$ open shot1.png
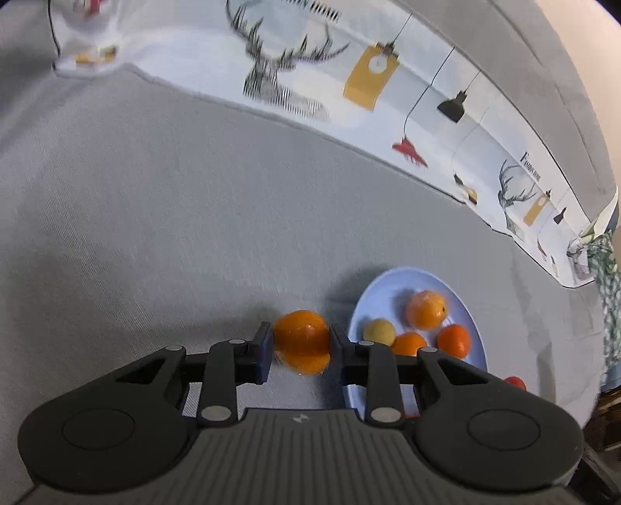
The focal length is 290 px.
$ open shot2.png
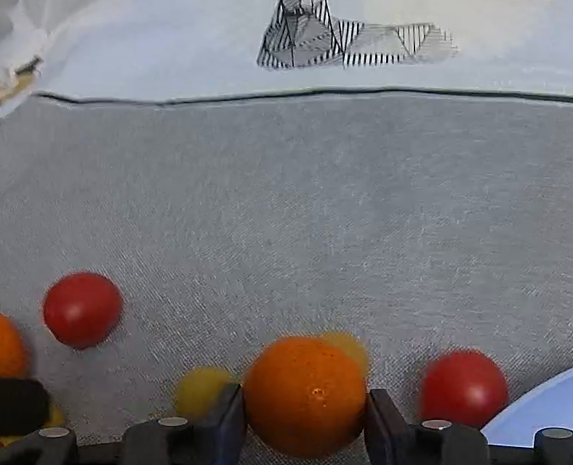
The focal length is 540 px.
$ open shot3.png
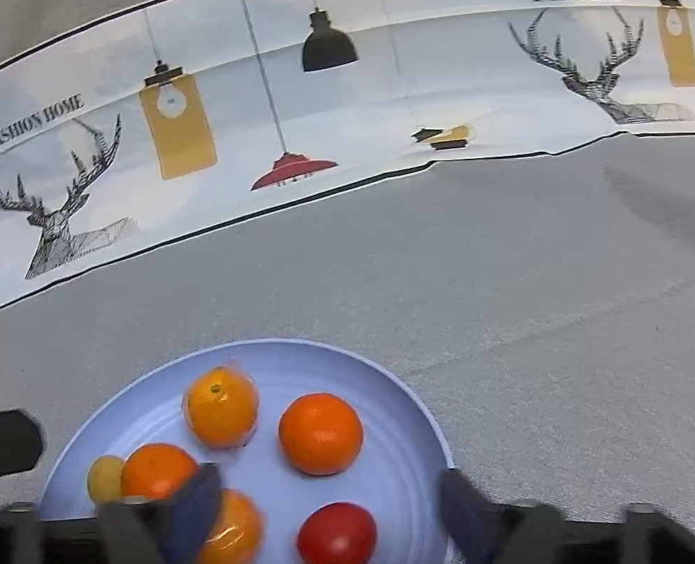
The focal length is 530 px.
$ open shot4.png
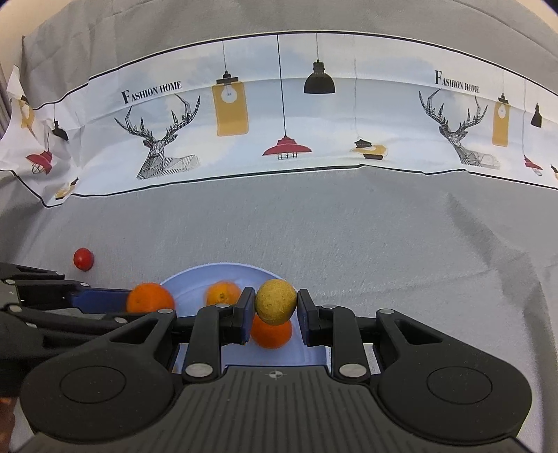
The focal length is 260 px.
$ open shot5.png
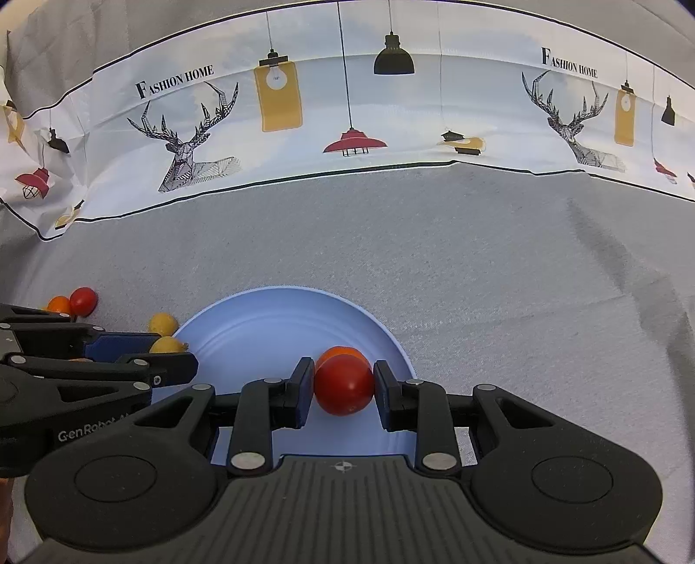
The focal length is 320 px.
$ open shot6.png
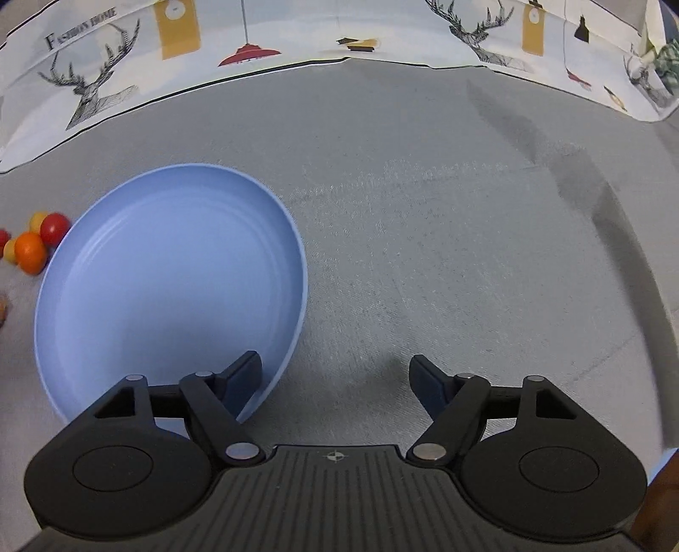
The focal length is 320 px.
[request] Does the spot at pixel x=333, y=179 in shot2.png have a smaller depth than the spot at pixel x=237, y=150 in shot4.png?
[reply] yes
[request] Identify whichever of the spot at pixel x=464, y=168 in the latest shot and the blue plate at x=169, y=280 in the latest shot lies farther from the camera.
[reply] the spot at pixel x=464, y=168 in the latest shot
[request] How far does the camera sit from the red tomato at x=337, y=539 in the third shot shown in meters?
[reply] about 0.177 m
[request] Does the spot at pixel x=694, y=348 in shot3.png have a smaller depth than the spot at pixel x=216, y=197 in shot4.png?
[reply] yes
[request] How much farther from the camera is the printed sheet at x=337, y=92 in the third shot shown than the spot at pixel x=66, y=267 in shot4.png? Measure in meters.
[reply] 0.226 m
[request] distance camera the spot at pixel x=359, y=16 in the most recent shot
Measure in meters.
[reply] about 0.345 m
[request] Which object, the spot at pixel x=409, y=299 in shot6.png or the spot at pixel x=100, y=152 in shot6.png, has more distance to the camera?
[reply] the spot at pixel x=100, y=152 in shot6.png
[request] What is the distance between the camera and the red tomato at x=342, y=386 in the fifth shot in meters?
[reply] about 0.127 m
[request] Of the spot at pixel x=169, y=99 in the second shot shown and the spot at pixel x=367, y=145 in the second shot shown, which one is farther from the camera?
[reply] the spot at pixel x=169, y=99 in the second shot shown
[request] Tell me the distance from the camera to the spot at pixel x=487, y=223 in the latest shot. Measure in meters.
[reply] about 0.213 m
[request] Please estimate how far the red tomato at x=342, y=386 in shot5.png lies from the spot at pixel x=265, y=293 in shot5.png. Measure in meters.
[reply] about 0.134 m
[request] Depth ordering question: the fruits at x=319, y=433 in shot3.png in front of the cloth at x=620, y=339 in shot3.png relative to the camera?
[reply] yes
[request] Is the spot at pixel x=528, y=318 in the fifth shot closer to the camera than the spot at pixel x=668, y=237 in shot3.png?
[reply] yes
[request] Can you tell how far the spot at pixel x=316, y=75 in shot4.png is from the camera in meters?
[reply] about 0.399 m
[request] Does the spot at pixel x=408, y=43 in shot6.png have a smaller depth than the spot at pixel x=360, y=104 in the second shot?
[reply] no
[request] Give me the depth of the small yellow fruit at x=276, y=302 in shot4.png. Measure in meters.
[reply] about 0.131 m
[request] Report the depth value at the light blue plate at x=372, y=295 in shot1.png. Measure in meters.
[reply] about 0.249 m
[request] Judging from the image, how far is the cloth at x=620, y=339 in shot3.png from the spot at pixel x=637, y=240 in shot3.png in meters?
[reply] about 0.098 m
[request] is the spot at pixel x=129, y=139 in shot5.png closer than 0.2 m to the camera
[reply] no
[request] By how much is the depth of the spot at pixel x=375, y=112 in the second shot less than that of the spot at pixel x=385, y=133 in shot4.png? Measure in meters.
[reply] 0.157 m
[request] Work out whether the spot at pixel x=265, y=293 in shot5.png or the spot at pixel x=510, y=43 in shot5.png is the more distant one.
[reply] the spot at pixel x=510, y=43 in shot5.png
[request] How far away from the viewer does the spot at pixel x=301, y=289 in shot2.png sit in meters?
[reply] about 0.220 m
